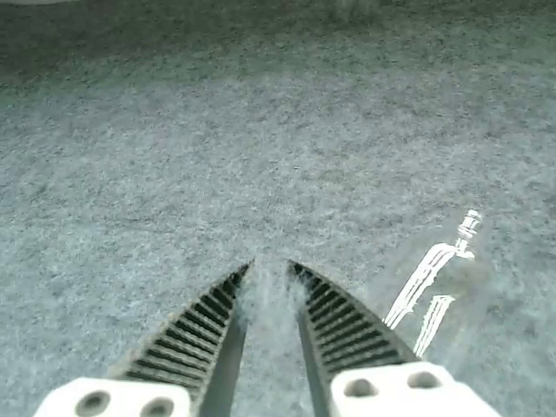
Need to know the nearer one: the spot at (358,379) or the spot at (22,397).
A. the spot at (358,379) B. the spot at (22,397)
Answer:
A
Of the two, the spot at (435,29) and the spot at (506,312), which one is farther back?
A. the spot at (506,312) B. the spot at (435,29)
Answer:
B
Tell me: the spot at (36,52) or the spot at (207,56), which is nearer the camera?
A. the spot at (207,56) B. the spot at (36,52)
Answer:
A
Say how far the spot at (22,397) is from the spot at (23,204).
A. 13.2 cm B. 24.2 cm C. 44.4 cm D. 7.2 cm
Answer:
A
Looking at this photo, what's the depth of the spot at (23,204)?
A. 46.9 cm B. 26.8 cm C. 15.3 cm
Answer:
B
